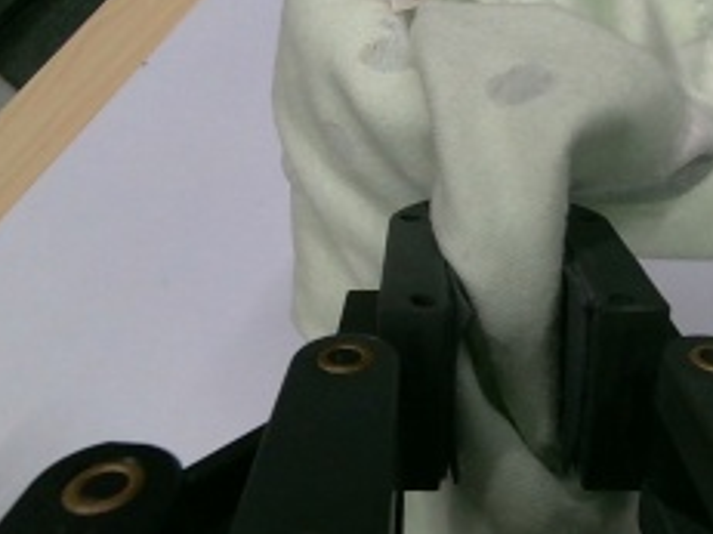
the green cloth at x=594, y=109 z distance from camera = 4 inches.
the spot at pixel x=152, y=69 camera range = 14 inches.
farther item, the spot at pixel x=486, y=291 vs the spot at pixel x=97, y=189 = The spot at pixel x=97, y=189.
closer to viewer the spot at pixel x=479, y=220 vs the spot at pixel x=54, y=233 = The spot at pixel x=479, y=220.
